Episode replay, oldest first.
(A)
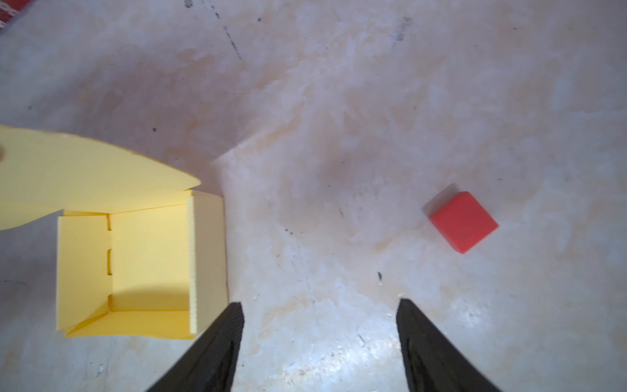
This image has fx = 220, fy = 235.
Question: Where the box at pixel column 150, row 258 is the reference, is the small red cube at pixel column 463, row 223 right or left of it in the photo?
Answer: right

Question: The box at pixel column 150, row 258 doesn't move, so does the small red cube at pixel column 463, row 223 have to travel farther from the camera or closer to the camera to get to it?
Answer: farther

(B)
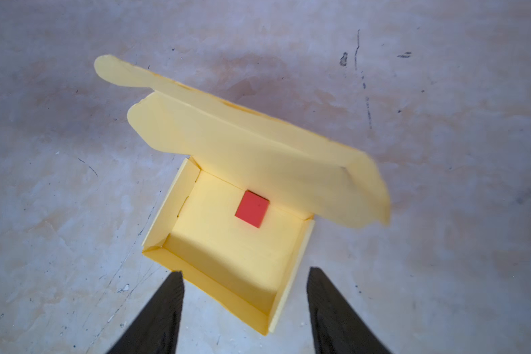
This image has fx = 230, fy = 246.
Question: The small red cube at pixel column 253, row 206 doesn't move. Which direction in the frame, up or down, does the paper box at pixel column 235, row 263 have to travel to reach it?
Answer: up

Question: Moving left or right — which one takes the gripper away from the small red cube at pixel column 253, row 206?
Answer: left

